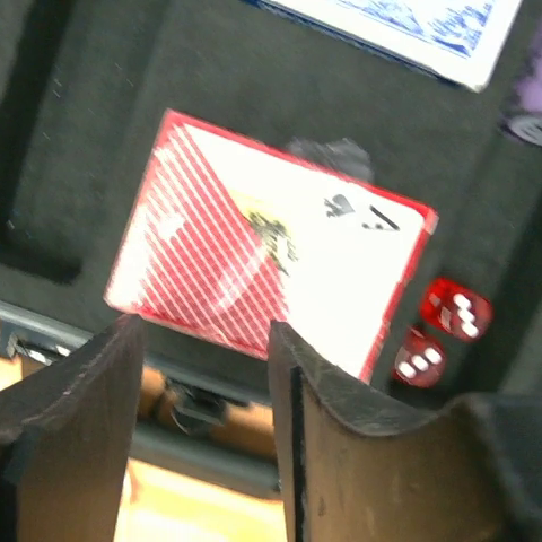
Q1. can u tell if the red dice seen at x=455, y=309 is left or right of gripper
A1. right

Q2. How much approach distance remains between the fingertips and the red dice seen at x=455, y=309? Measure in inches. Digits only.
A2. 0.7

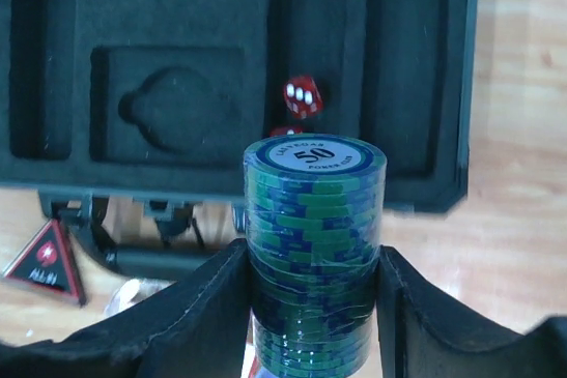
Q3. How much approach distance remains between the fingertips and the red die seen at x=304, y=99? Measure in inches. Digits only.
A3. 4.4

